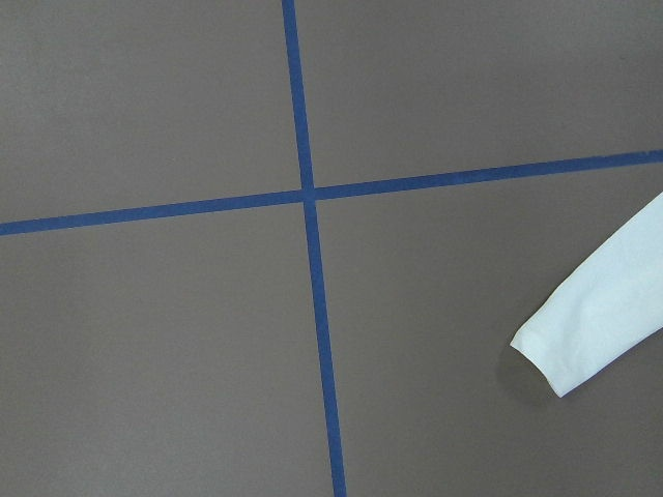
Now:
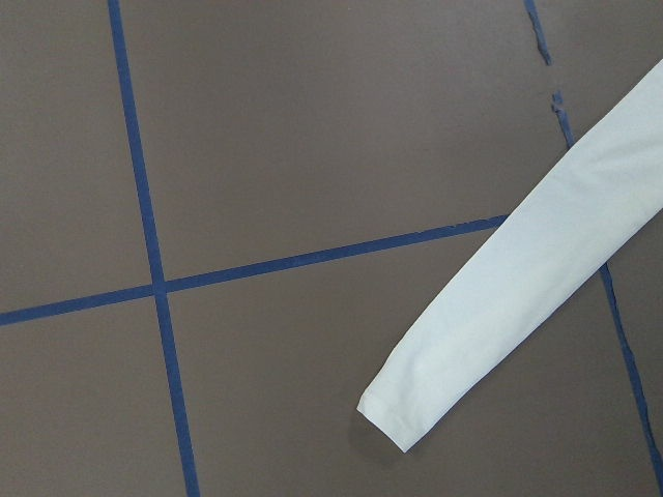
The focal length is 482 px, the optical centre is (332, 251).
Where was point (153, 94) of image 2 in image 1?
out of view
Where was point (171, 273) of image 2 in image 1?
[321, 180]
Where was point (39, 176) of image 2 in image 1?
[193, 66]
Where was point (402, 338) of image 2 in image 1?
[570, 274]
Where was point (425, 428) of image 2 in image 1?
[586, 374]
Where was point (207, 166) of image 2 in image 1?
[367, 64]
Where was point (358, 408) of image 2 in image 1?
[513, 344]
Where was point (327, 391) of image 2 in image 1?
[478, 323]
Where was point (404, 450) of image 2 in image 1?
[560, 395]
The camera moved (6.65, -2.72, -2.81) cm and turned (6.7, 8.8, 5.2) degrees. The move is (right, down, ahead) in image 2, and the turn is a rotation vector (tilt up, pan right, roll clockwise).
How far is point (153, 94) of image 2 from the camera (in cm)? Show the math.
In image 1: out of view, so can't triangulate
Depth ≈ 43.2 cm
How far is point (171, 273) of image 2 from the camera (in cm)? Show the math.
In image 1: (321, 180)
Lens distortion: small
Without the rotation = (321, 180) rotated by (-6.7, -8.8, -5.2) degrees = (243, 241)
Shift in x = 243 - 171 = 72 px
Pixels from centre = 243 - 332 = -89 px
Depth = (focal length · move right - pixels from centre · move ahead) / shift = (482 · 6.65 - (-89) · (-2.81)) / 72 = (3205.3 - 250.09) / 72 = 2955.21 / 72 = 41.0 cm
